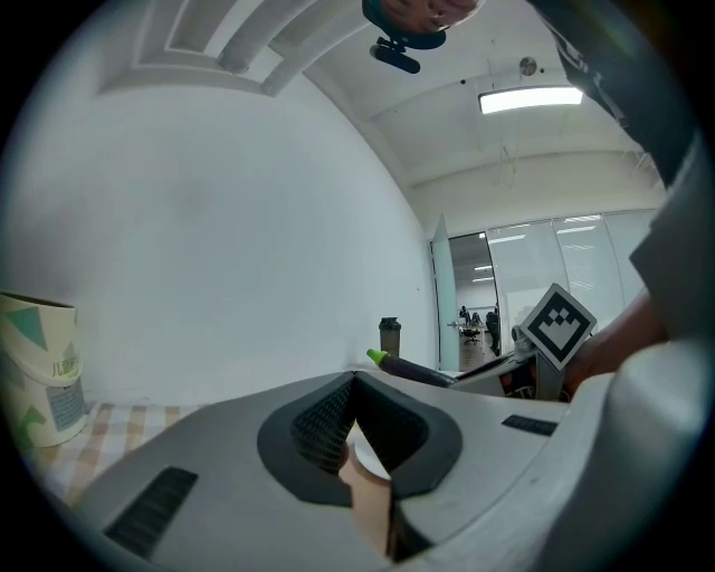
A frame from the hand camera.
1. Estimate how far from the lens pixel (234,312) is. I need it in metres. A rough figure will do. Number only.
0.37
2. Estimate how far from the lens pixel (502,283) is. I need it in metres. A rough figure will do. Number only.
2.41
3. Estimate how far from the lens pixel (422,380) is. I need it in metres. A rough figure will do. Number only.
0.22
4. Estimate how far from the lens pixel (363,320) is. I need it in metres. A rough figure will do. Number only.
0.83
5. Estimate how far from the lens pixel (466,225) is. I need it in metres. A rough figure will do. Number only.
2.70
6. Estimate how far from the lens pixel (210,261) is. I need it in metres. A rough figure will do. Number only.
0.33
